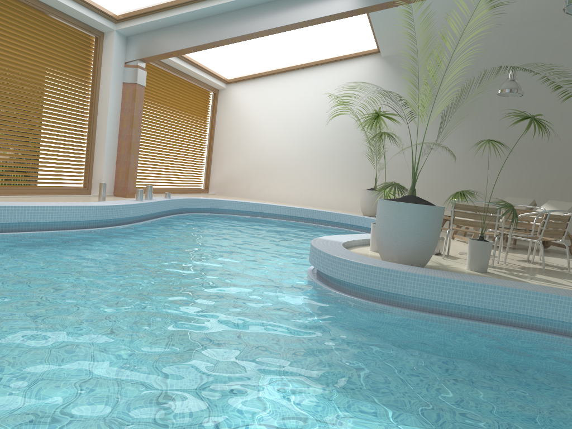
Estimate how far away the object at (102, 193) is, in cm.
814.3
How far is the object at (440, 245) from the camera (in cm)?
627.9
